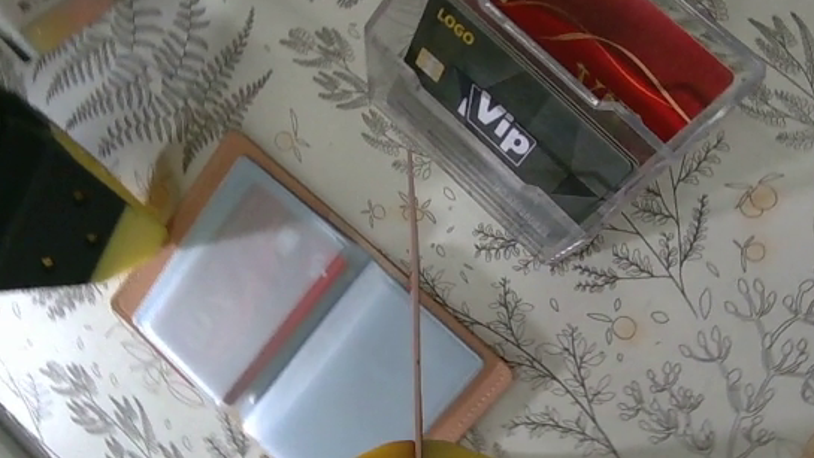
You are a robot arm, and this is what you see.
What would the black Vip card at (463, 66) measure tip to tip in meters?
0.085 m
Which is the more faraway one, the card holder at (268, 302) or the red credit card at (571, 2)?
The card holder
Estimate the camera's range to the black Vip card at (463, 66). Report lengths in meters.
0.197 m
